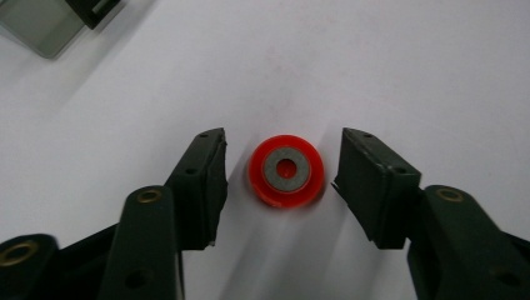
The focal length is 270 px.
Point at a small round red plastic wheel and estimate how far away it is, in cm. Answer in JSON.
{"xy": [285, 165], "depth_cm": 10.7}
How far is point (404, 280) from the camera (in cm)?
10.0
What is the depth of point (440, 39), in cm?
13.4
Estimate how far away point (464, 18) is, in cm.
13.8
